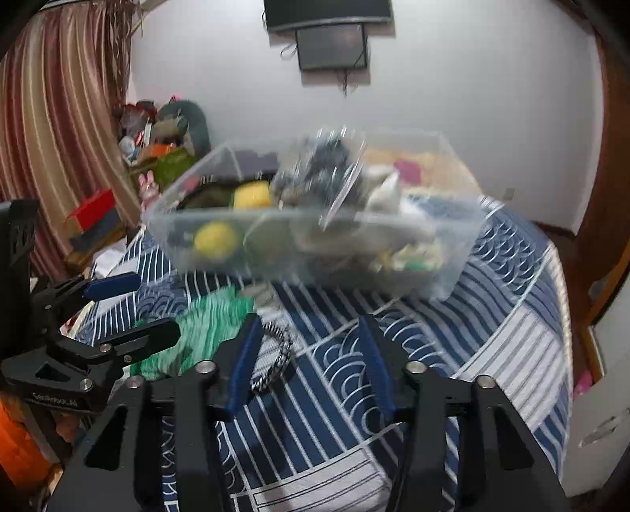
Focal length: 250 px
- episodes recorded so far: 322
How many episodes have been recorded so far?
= 322 episodes
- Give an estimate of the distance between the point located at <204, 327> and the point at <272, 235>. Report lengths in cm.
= 7.9
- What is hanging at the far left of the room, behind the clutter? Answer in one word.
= Curtain
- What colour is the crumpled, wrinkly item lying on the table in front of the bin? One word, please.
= Green
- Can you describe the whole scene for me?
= A clear plastic bin full of assorted items sits on a table covered with a patterned cloth, with a crumpled green item and a dark braided loop in front of it. Black and blue robot grippers reach in from the bottom and left. Behind the table are a pale wall with dark screens mounted on it, a striped curtain and a pile of colourful things.
